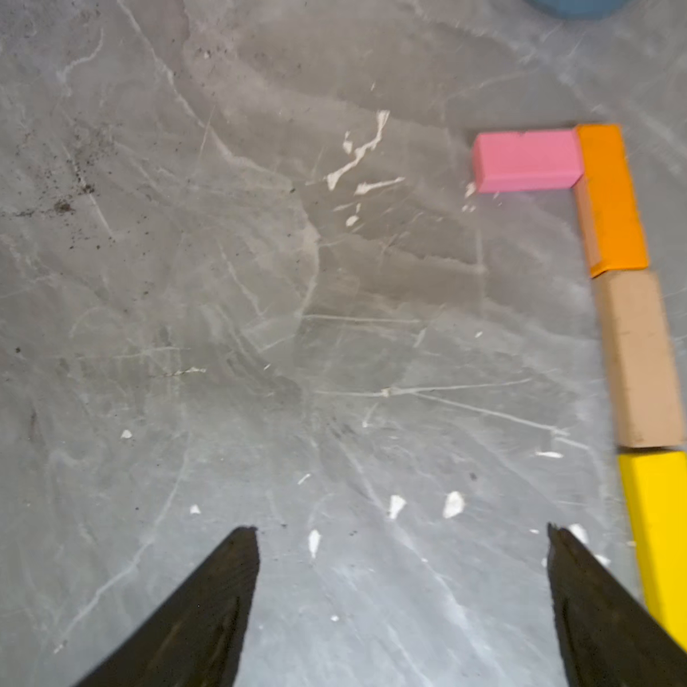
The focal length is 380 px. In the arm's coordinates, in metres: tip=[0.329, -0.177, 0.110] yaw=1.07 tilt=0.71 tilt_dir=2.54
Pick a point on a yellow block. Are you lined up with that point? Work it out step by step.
Yellow block: at (672, 553)
Spot straight below the gripper: (376, 487)
Gap right in the picture ≈ 0.143 m
Gap up in the picture ≈ -0.028 m
Picture right, in the arm's axes = (cos(yaw), sin(yaw)) = (cos(1.07), sin(1.07)) = (0.480, 0.877)
Picture up, in the arm's axes = (-sin(yaw), cos(yaw)) = (-0.877, 0.480)
Move = gap right × picture right + gap up × picture up = 0.143 × (0.480, 0.877) + (-0.028) × (-0.877, 0.480) = (0.093, 0.112) m
Target = tip + move = (0.329, -0.177) + (0.093, 0.112) = (0.422, -0.065) m
Length of the move = √(0.093² + 0.112²) = 0.146 m
Lined up (within 0.02 m)? 0.146 ≥ 0.02, so no
